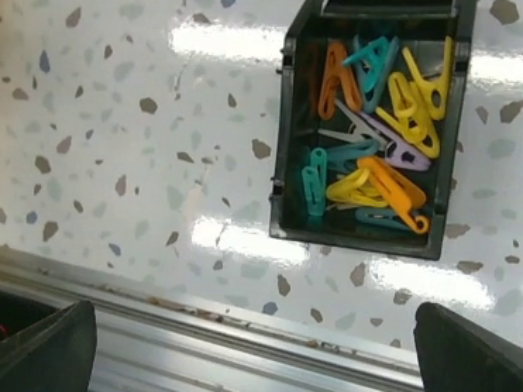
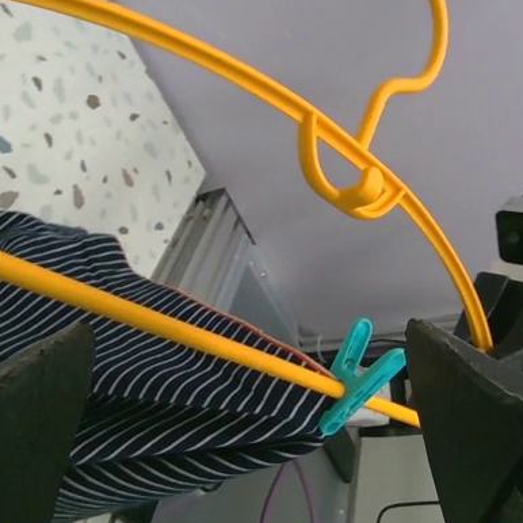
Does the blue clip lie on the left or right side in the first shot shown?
right
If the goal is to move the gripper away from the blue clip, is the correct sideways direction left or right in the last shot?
left
